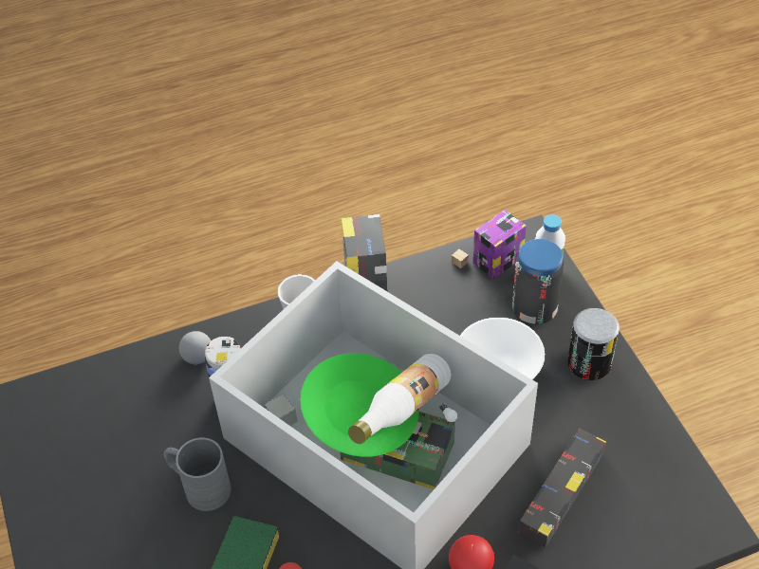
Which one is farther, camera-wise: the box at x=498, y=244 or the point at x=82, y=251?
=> the point at x=82, y=251
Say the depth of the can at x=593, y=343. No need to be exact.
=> 1.9m
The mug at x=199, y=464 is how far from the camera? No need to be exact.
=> 1.8m
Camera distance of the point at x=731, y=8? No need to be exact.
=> 3.7m
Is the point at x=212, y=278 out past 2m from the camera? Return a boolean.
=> true
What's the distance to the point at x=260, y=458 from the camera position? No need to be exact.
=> 1.9m
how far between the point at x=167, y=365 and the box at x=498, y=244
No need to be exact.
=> 0.6m
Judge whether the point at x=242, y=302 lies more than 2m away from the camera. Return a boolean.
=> true
